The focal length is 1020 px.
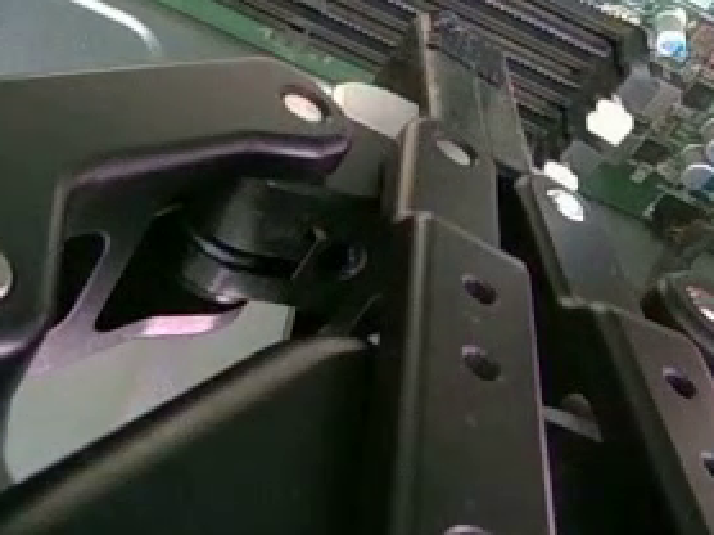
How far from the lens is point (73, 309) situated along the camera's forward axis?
0.10 m

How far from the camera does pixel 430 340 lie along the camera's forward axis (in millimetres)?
85

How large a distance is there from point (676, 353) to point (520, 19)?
0.424ft

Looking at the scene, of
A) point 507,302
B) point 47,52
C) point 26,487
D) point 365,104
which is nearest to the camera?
point 26,487

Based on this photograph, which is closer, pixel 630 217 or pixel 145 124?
pixel 145 124

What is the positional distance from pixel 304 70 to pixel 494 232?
0.13 m

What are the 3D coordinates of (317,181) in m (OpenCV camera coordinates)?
(-0.004, -0.010, 0.112)

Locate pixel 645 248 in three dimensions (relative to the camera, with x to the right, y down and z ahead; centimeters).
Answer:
(7.1, -0.5, 25.2)

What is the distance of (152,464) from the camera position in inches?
2.81

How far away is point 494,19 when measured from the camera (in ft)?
0.70

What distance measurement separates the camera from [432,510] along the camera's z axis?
0.07 m

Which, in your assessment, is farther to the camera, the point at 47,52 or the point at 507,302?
the point at 47,52

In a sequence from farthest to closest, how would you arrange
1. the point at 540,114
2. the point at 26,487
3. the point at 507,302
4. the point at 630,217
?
the point at 630,217, the point at 540,114, the point at 507,302, the point at 26,487

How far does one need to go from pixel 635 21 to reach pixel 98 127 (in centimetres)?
15.1

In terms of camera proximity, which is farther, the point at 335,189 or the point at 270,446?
the point at 335,189

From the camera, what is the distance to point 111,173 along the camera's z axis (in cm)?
9.1

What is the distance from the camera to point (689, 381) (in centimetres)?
9.8

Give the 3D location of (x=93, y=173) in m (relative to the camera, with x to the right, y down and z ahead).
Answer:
(-0.023, -0.008, 0.089)

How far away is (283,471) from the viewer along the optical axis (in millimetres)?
76

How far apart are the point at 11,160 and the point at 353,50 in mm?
151

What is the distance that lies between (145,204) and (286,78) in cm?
2.7

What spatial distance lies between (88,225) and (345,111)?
0.05m

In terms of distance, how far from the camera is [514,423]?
81mm
